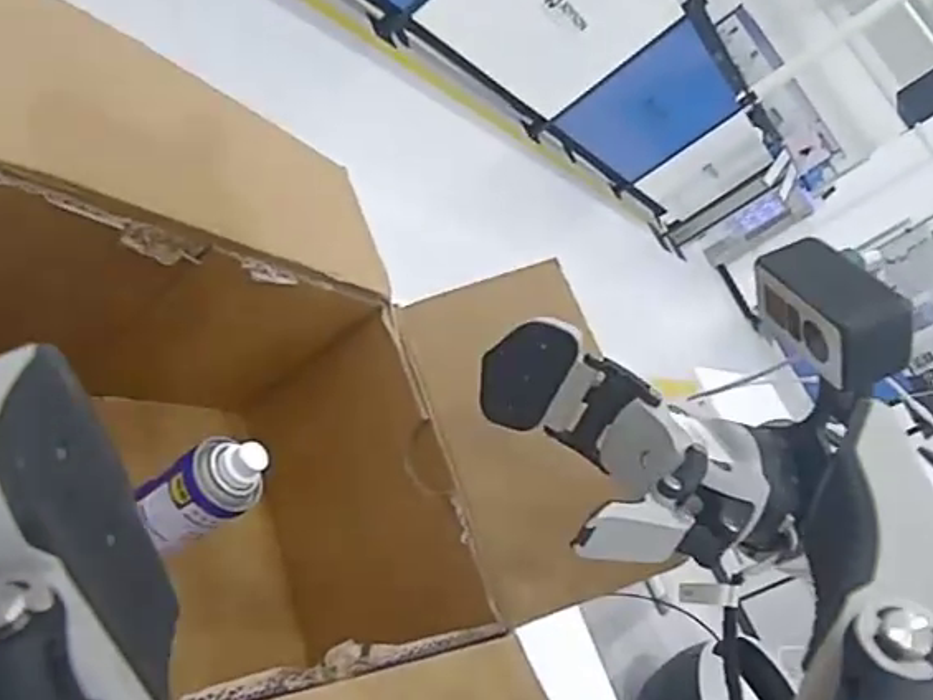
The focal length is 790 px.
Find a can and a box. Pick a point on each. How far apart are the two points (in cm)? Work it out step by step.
Can: at (200, 491), depth ≈ 41.8 cm
Box: at (134, 274), depth ≈ 41.2 cm
Gap in the image plane ≈ 12.0 cm
Depth gap = 41.8 − 41.2 = 0.6 cm
Straight-line distance = √(gap in the image plane² + depth gap²) = √(12.0² + 0.6²) = 12.0 cm
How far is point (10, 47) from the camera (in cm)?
35.8
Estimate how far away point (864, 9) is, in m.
5.538
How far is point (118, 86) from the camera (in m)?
0.405
